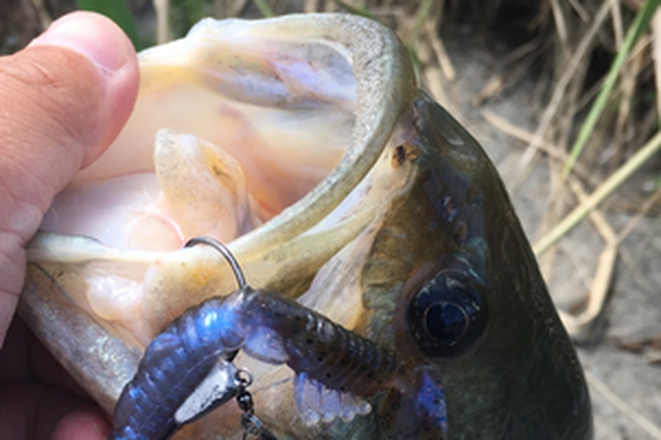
Guess how far the blue and black lure @ (316,390) is from the lens. Use inches. Return JSON.

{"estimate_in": 10.4}

Does the spot at (436,180) lie farther from the camera than the spot at (235,121)? Return JSON.

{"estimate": false}

The spot at (557,360) is how far from the camera? Use inches. Return JSON.

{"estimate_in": 12.1}

The spot at (445,290) is less than 5.1 inches from camera, true? Return JSON.

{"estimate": false}

Please give distance of the blue and black lure @ (316,390) from the spot at (436,180). Use inches. Return JSON.

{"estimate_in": 2.0}

